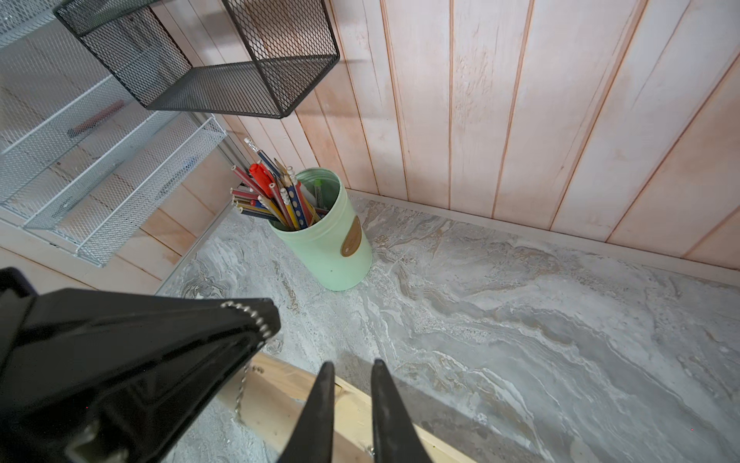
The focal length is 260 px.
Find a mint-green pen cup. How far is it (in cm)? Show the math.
Location: (337, 261)
Endpoints: (297, 256), (352, 206)
Size in the image = √((352 - 297)² + (256 - 206)²) = 74 px
Physical size ≈ 9.6 cm
Depth = focal length × physical size / size in the image = 260 × 9.6 / 74 = 33.7 cm
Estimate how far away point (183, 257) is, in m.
0.612
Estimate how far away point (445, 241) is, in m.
0.410
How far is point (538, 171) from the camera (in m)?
0.320
